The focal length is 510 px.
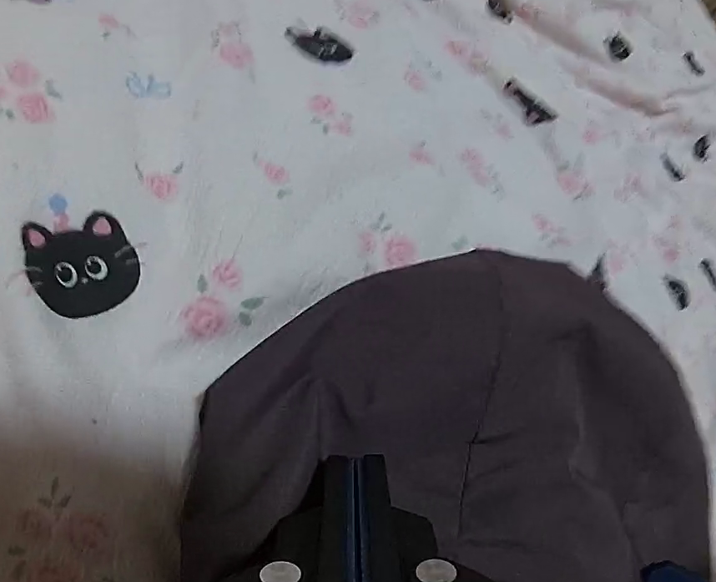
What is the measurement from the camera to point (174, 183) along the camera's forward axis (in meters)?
0.134

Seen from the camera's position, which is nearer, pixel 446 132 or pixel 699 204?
pixel 446 132

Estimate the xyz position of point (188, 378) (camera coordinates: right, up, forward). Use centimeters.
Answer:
(-3.9, -2.0, 11.2)

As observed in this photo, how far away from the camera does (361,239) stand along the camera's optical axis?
0.160 metres

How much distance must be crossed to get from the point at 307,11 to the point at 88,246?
0.169m

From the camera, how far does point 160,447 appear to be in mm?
101

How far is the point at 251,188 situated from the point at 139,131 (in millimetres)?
38

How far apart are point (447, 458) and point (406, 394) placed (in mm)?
23

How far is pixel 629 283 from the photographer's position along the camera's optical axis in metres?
0.267

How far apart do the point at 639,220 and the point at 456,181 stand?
0.201 metres

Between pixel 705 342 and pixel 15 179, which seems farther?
pixel 705 342

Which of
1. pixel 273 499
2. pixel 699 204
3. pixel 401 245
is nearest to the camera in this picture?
pixel 273 499

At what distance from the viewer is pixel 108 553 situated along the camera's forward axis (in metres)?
0.085

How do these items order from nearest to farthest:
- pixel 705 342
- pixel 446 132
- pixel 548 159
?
pixel 446 132 → pixel 548 159 → pixel 705 342

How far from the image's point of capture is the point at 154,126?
14.0 cm

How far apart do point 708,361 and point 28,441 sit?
0.394 meters

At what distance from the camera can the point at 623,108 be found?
0.421m

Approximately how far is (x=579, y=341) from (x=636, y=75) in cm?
40.6

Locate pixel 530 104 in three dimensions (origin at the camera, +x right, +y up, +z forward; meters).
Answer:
(0.100, 0.110, 0.274)

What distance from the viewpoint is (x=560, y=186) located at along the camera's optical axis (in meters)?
0.253

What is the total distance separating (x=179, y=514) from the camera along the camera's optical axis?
9.7 centimetres

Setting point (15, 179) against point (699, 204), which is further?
point (699, 204)

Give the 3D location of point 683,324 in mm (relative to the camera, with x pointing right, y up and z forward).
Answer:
(227, -18, 306)
